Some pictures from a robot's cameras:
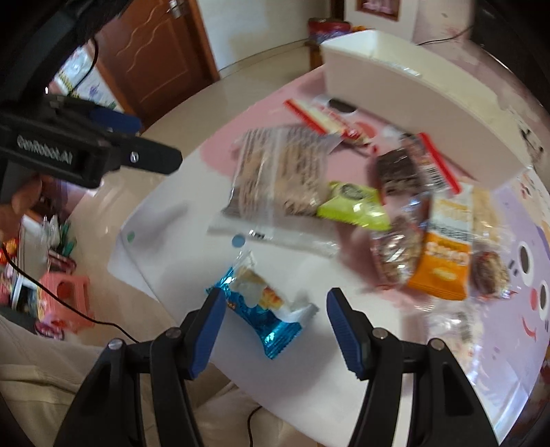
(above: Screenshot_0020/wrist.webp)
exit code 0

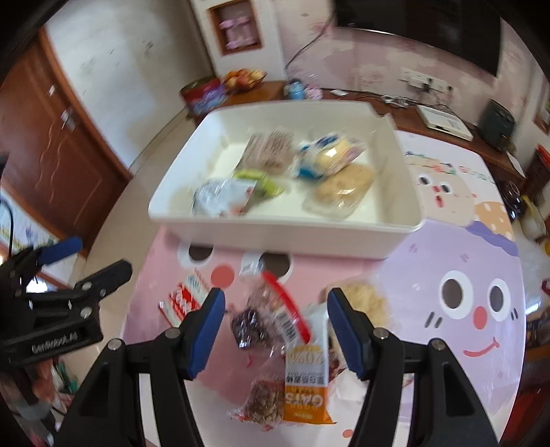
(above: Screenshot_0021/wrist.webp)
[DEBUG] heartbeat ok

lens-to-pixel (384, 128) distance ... 26.5 centimetres
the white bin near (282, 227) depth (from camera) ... 19.5 centimetres
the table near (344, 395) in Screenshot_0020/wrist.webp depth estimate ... 12.2 centimetres
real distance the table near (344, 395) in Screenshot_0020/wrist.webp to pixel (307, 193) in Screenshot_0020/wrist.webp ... 15.8 centimetres
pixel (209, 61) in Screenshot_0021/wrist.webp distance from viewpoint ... 204.8 centimetres
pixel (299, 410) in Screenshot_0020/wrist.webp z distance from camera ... 12.1 centimetres
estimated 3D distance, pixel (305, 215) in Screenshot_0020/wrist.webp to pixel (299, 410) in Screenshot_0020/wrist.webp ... 15.1 centimetres
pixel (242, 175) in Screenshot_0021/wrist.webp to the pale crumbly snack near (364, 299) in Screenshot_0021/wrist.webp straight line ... 21.0 centimetres
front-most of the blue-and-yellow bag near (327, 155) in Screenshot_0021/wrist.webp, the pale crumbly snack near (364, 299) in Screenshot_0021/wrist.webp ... The pale crumbly snack
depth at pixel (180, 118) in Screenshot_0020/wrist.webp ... 136.9 centimetres
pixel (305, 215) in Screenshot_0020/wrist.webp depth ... 14.6 centimetres
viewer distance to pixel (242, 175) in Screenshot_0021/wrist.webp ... 26.5 centimetres
